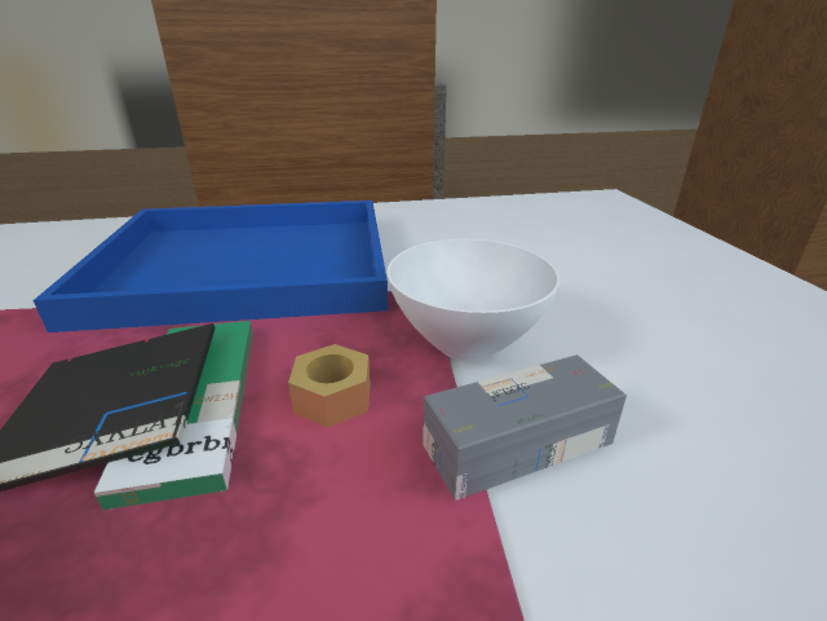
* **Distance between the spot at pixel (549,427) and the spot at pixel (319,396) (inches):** 4.2 in
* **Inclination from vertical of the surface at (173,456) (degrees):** 90°
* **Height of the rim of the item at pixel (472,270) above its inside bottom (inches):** 1.9 in
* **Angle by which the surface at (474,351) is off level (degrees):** 53°
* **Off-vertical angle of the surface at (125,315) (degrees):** 0°
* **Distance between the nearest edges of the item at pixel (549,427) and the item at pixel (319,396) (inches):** 1.4 in
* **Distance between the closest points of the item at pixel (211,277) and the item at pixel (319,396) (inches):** 2.7 in
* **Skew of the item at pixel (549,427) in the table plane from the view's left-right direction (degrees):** 22°
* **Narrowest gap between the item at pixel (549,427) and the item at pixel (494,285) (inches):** 1.0 in
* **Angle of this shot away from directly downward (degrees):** 60°
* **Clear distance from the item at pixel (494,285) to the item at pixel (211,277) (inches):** 1.0 in
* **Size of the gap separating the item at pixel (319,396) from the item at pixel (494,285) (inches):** 1.2 in
